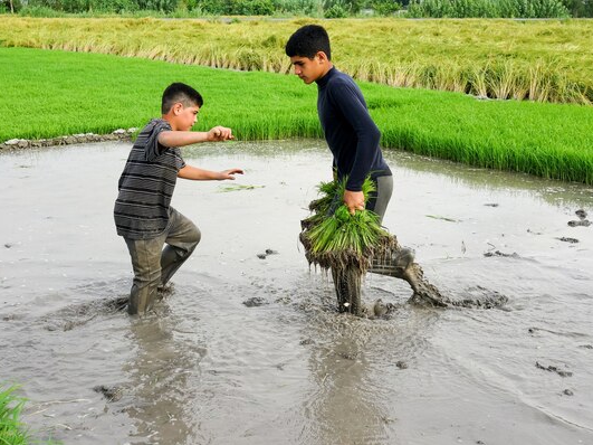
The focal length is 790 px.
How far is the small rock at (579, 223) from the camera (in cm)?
707.8
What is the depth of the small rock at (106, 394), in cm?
399.4
